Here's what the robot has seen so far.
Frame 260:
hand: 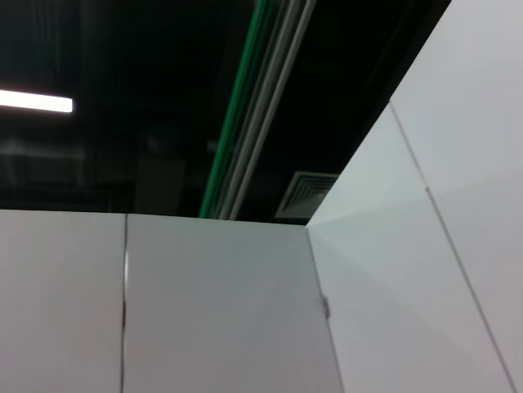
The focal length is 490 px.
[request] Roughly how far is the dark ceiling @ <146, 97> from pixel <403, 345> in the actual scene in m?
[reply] 2.56
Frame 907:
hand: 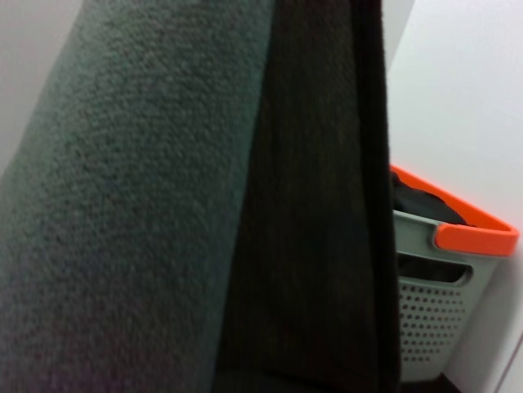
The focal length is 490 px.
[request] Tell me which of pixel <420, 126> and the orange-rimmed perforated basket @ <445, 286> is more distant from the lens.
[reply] pixel <420, 126>
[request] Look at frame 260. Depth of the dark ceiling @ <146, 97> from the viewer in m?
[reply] 3.00
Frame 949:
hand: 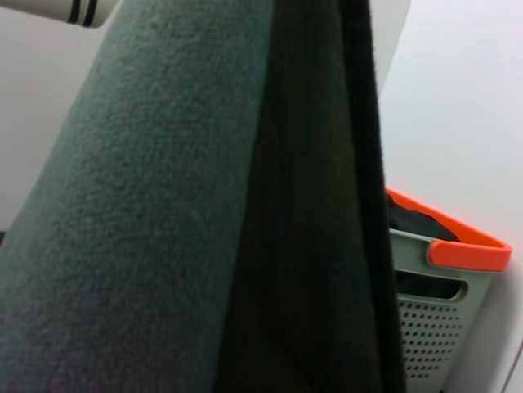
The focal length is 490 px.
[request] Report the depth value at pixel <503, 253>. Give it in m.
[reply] 0.51
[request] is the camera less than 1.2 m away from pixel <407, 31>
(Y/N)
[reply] Y.
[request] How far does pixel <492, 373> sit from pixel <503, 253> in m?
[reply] 0.14
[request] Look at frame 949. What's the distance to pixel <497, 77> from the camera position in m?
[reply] 0.62
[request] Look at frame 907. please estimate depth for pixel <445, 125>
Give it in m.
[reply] 0.67
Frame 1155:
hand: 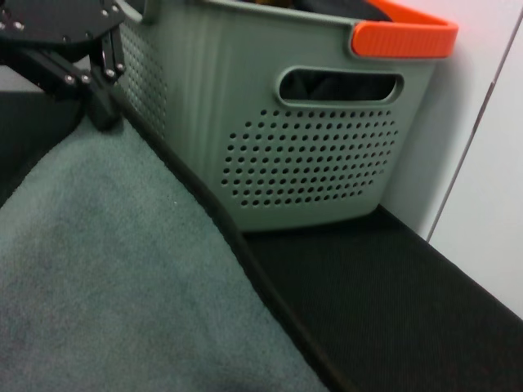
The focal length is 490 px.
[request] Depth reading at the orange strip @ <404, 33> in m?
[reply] 0.37
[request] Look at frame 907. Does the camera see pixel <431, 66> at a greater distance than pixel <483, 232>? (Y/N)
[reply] Y.
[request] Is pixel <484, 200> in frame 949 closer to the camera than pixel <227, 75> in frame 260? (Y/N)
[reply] Y.
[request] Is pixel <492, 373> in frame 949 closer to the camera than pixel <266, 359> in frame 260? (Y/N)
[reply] Y.
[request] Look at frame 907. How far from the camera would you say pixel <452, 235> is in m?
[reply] 0.46
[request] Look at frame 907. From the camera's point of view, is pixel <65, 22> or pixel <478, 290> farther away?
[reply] pixel <65, 22>
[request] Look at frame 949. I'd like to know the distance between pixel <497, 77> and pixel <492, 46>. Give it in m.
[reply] 0.04
